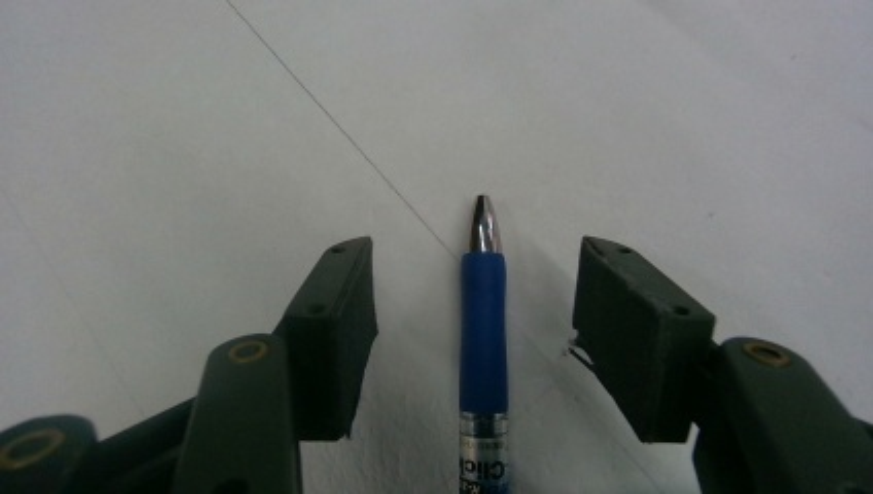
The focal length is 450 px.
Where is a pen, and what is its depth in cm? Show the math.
Location: (482, 264)
Opposite edges: (462, 344), (505, 344)
Span in the image = 505 - 462 = 43 px
Physical span: about 1.0 cm
Distance from the camera = focal length * physical span / span in the image = 450 * 1.0 / 43 = 10.5 cm
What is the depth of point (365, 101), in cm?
13.3
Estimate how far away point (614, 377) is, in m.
0.081
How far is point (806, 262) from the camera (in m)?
0.115
